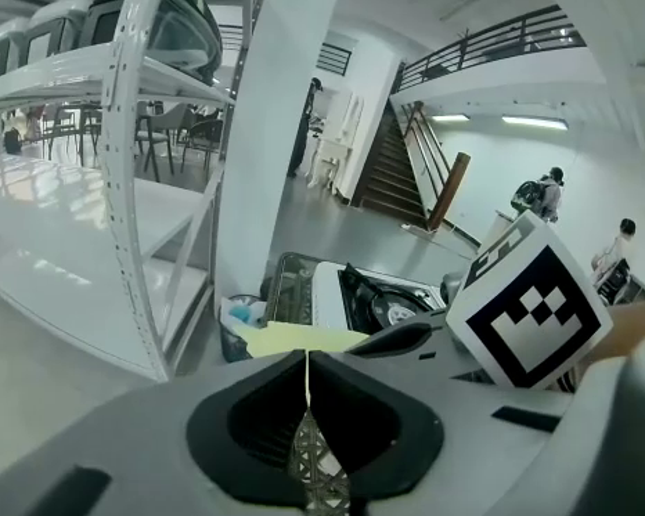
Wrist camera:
farther from camera (the point at x=278, y=83 vs the point at x=370, y=259) ... point at x=370, y=259
farther object (the point at x=332, y=168 | the point at x=472, y=336) ... point at x=332, y=168
the point at x=406, y=324 to the point at x=476, y=166 straight line (centimetres) ... 455
the point at x=476, y=166 z-depth (centimetres) ... 327
the point at x=151, y=345 observed depth (centimetres) ... 43
depth reading for the point at x=406, y=324 (centimetres) ... 18
3D dist the point at x=370, y=259 to the point at x=332, y=168 (centimetres) ... 194
